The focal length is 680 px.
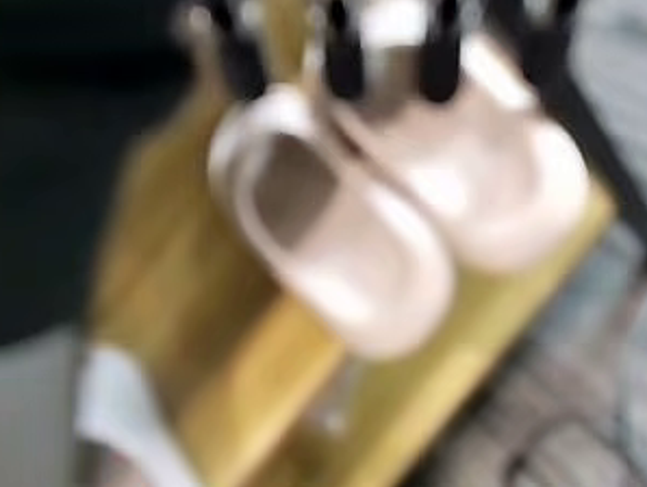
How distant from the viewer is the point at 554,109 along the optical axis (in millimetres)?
401

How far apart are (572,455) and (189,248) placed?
0.401m

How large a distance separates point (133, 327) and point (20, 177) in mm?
542

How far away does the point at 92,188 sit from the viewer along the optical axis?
0.259 ft

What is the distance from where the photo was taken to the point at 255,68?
0.146 m

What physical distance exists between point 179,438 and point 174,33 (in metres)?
0.465

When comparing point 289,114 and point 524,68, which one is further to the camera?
point 289,114

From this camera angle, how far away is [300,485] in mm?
685

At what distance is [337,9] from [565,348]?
0.622 meters

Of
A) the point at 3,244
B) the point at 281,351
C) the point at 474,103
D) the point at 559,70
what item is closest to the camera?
the point at 3,244

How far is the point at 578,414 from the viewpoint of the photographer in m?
0.650

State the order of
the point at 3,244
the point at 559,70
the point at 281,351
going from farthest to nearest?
1. the point at 281,351
2. the point at 559,70
3. the point at 3,244

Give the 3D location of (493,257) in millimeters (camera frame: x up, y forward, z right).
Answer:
(-8, 357, 91)

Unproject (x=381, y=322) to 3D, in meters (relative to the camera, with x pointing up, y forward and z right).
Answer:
(-0.044, 0.386, 0.033)

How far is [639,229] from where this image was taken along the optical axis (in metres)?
0.586

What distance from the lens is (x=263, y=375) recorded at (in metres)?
0.484

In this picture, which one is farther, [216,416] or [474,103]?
[216,416]

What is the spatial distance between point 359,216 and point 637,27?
0.543 metres

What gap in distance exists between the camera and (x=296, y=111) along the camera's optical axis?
16.60 inches

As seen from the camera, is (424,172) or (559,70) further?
(424,172)

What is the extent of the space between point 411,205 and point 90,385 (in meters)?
0.275

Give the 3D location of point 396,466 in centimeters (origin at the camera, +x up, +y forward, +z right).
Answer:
(-20.0, 62.7, 6.8)

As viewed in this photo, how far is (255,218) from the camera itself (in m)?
0.431
